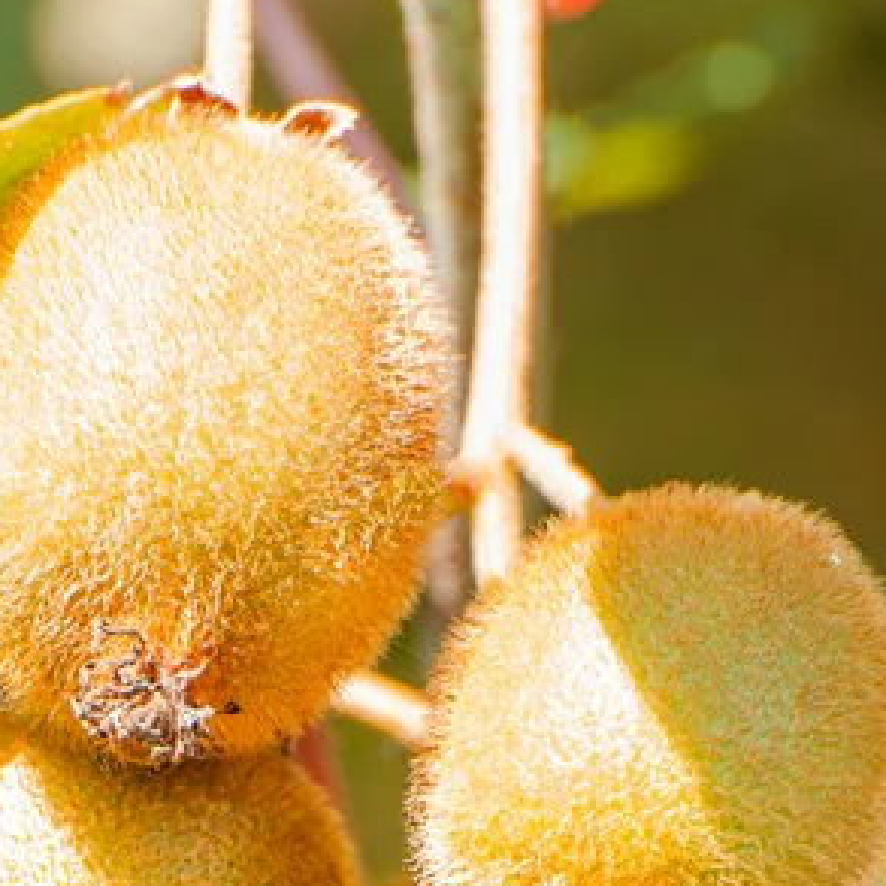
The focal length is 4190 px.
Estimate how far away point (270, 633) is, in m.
0.377
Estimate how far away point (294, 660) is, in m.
0.381
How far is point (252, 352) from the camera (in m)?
0.377
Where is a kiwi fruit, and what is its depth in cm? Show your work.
Pixel: (188, 430)
Endpoints: (134, 757), (243, 116)
Size in pixels = √((243 - 134)² + (757 - 116)²) = 650 px
Physical size ≈ 5.9 cm
Depth = focal length · physical size / size in pixels = 4190 · 5.9 / 650 = 38.0 cm
